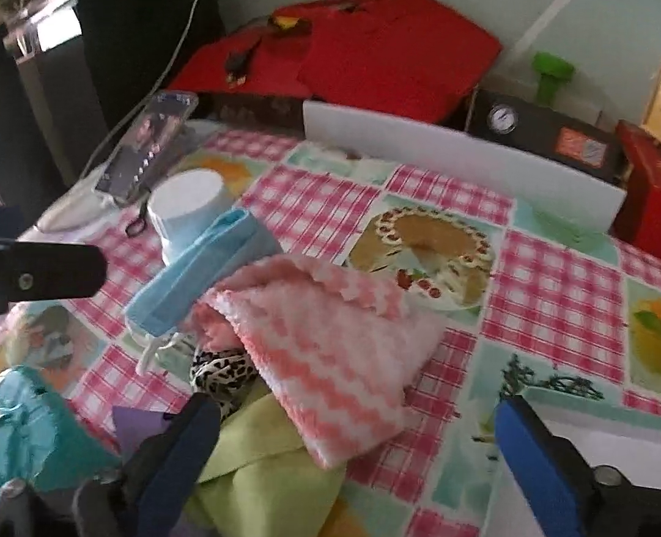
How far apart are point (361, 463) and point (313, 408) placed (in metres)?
0.063

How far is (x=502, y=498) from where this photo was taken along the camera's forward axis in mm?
165

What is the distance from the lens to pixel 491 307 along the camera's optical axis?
26.1 centimetres

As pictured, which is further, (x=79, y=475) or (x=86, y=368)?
(x=86, y=368)

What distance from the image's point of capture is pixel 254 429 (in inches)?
6.61

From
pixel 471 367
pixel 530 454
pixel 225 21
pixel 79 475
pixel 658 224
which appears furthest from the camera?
pixel 225 21

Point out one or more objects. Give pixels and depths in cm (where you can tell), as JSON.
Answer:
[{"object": "leopard-print cloth", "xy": [222, 371], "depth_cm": 18.2}, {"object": "pink zigzag cloth", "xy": [336, 344], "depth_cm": 18.3}, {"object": "teal pouch", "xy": [24, 442]}, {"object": "green cloth", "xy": [262, 466], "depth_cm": 15.3}]

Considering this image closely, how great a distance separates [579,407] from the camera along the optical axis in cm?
17.8

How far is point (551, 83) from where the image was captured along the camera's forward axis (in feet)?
1.597

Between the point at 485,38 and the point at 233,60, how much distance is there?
396 millimetres

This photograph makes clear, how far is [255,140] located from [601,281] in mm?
409

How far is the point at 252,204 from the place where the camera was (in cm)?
35.8

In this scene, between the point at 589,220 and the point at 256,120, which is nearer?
the point at 589,220

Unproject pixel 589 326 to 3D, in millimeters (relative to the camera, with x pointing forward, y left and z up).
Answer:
(242, -202, -43)

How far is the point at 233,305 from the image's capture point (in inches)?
6.59

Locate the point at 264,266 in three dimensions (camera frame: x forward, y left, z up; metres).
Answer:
(0.193, 0.034, 0.001)

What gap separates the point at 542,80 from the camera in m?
0.499

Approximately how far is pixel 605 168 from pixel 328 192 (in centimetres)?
30.9
